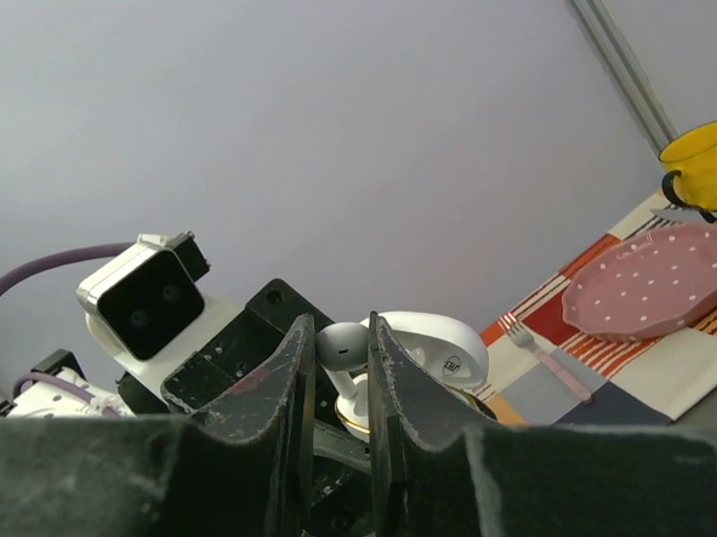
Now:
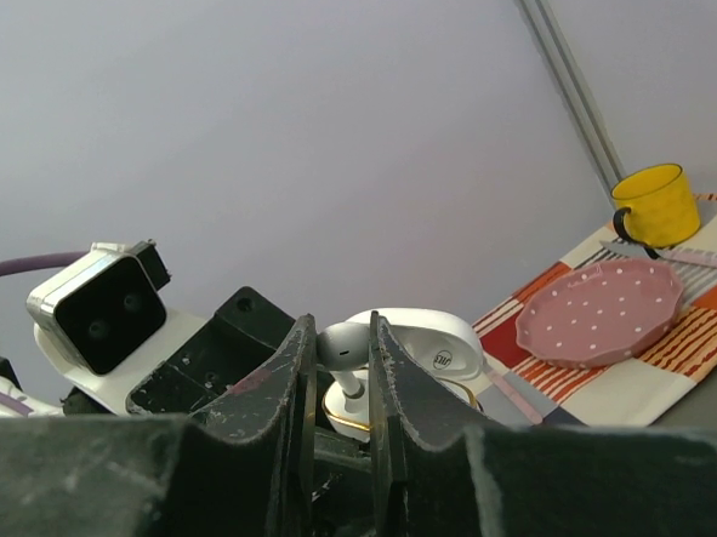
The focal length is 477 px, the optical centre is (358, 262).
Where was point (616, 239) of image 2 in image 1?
[669, 205]
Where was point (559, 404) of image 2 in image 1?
[609, 378]
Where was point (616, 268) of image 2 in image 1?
[668, 235]
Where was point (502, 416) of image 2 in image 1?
[550, 393]
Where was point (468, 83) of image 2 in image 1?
[499, 57]
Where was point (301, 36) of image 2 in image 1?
[325, 29]
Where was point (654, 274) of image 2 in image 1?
[710, 239]
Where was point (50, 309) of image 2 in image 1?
moved
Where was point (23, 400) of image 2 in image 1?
[86, 388]
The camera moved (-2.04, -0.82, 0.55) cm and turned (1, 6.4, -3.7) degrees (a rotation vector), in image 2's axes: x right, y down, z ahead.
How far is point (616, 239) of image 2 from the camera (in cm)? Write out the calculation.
Same point in image 1: (669, 205)
Lens distortion: small
With the camera's turn undone = (669, 205) rotated by (-1, -6.4, 3.7) degrees = (600, 234)
Disparity in x = 600 - 616 = -16 px
Pixels from centre = 600 - 358 = 242 px
Depth = (focal length × move right - pixels from centre × move ahead) / disparity = (477 × (-2.04) - 242 × 0.55) / (-16) = (-973.08 - 133.1) / (-16) = -1106.18 / (-16) = 69.1 cm
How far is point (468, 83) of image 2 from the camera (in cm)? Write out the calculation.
Same point in image 1: (499, 57)
Lens distortion: small
With the camera's turn undone = (499, 57) rotated by (-1, -6.4, 3.7) degrees = (454, 80)
Disparity in x = 454 - 468 = -14 px
Pixels from centre = 454 - 358 = 96 px
Depth = (focal length × move right - pixels from centre × move ahead) / disparity = (477 × (-2.04) - 96 × 0.55) / (-14) = (-973.08 - 52.8) / (-14) = -1025.88 / (-14) = 73.3 cm
